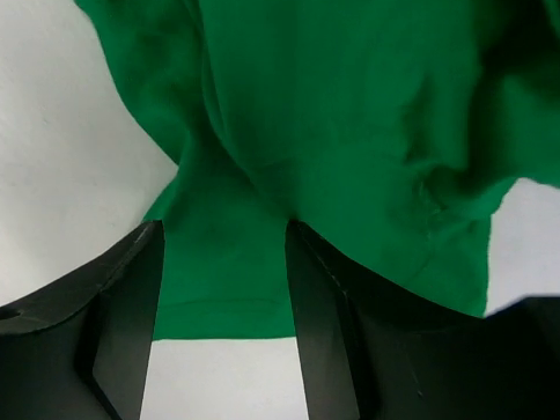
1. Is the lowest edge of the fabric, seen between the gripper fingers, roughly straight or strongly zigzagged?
It is roughly straight.
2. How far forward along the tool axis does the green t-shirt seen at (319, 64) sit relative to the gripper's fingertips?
roughly 3.5 cm
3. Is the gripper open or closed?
It is open.
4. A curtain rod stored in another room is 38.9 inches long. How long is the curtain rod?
The curtain rod is 38.9 inches long.
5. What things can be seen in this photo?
Green fabric, black gripper fingers, white surface
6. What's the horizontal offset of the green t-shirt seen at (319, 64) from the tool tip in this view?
right by 3.0 cm
